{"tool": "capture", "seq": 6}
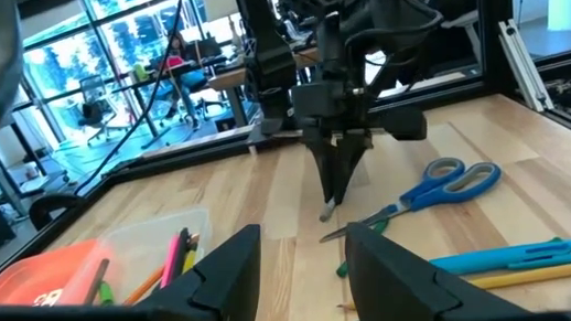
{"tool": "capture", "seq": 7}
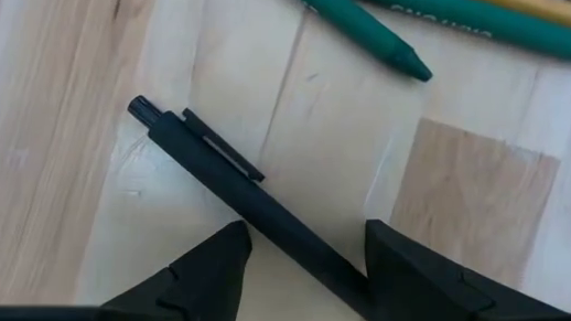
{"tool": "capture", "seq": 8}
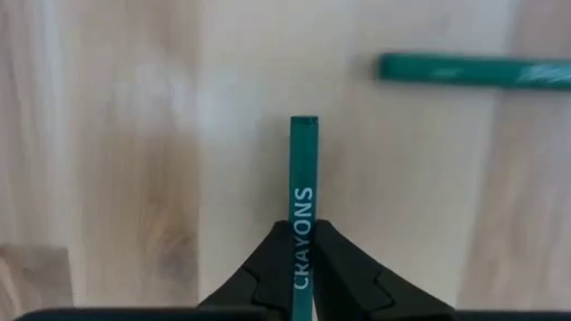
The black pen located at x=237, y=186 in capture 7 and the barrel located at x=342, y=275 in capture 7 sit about 3.5 cm from each other.
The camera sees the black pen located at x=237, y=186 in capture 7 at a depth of 8.7 cm.
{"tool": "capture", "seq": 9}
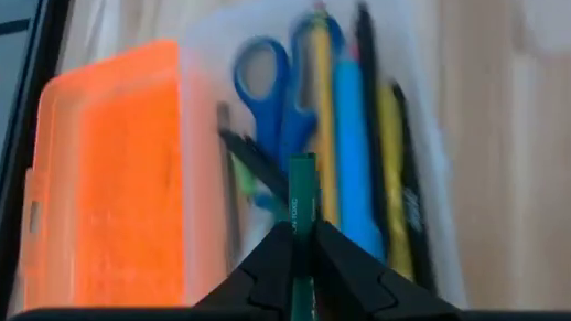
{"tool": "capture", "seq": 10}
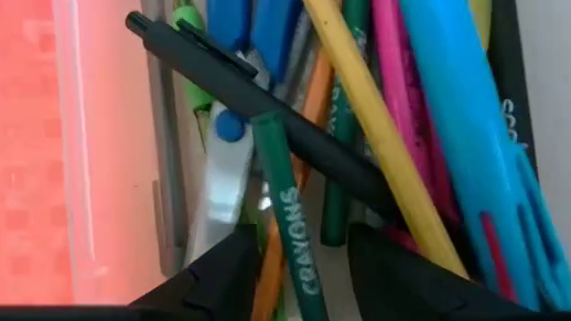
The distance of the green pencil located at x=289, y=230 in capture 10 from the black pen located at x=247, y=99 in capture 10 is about 3.7 cm.
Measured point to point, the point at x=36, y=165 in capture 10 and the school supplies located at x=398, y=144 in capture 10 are 14.2 cm apart.
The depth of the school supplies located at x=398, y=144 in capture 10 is 8.6 cm.
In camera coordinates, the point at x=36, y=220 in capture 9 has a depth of 25.6 cm.
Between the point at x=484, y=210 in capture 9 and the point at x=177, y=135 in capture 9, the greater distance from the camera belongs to the point at x=177, y=135 in capture 9.
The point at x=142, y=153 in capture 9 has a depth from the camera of 26.9 cm.
